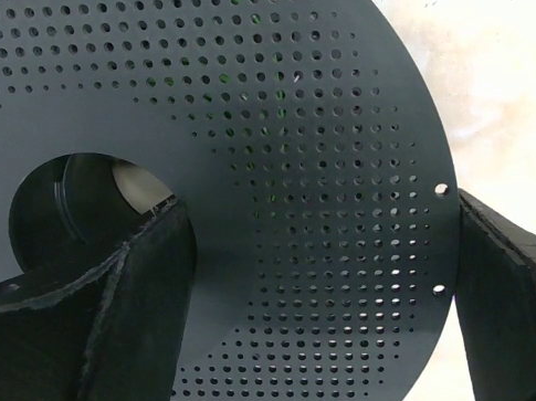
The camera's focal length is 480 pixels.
- How much further along its pointing direction must the tool tip go to reach the level of the black round perforated spool? In cm, please. Return JSON.
- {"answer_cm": 1.7}
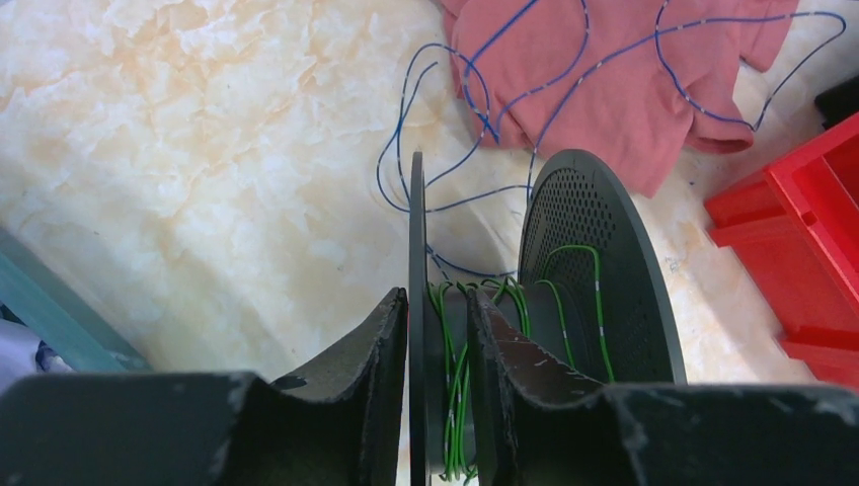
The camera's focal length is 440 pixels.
- How much further along its pointing direction must the tool tip go to reach the level of the pink cloth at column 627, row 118? In cm, please. Return JSON.
- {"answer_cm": 15.0}
